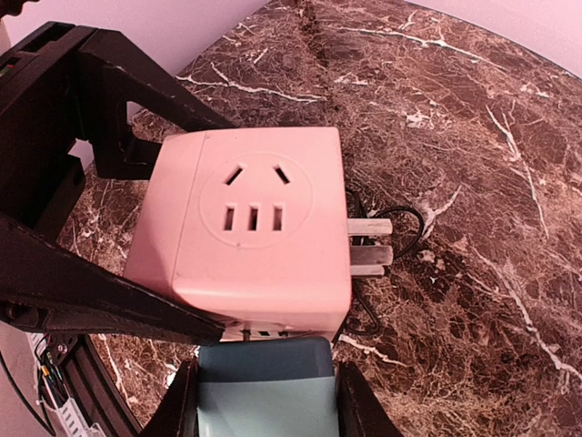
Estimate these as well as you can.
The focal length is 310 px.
**Question:** How far is the spot at (83, 388) from me, looking through this camera? In cm, please.
**Answer:** 29.6 cm.

**Question:** The spot at (307, 331) — depth? In cm, please.
**Answer:** 8.4 cm.

**Question:** Which one is farther, camera-wise: the spot at (524, 126) or the spot at (255, 350)?
**Answer:** The spot at (524, 126).

**Question:** How far back is the spot at (371, 12) relative to the spot at (381, 299), as seen by the camera? In cm, please.
**Answer:** 16.8 cm.

**Question:** What is the distance between the spot at (381, 299) and the spot at (371, 12), measured point to point? In cm, please.
**Answer:** 45.0 cm.

**Question:** depth from camera for the spot at (85, 370)
In cm, please.
**Answer:** 30.6 cm.

